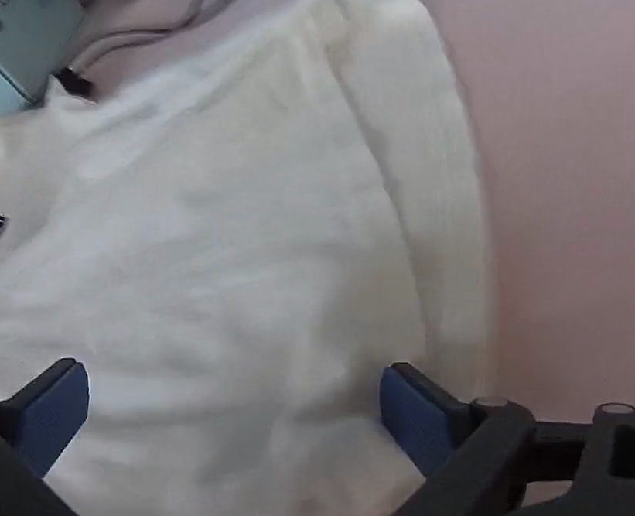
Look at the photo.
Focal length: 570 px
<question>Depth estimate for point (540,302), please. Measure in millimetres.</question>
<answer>196 millimetres</answer>
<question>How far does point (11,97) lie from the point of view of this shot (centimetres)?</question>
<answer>49.6 centimetres</answer>
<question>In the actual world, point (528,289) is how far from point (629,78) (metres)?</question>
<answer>0.122 metres</answer>
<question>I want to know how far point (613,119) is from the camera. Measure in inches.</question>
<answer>8.9 inches</answer>
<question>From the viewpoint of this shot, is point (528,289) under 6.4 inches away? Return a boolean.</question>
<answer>False</answer>
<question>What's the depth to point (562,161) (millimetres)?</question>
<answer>230 millimetres</answer>
